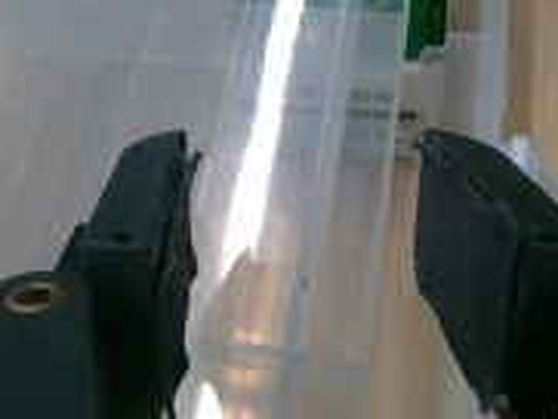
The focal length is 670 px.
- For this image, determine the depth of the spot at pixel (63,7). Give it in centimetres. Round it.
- Approx. 35 cm.
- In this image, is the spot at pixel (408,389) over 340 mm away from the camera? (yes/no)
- No.
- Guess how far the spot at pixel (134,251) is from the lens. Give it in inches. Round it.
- Approx. 3 in.
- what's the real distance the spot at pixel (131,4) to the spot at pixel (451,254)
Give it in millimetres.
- Approx. 291 mm.
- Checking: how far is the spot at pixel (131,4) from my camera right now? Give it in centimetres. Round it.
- Approx. 34 cm.
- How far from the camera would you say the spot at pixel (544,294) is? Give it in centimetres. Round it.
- Approx. 7 cm.
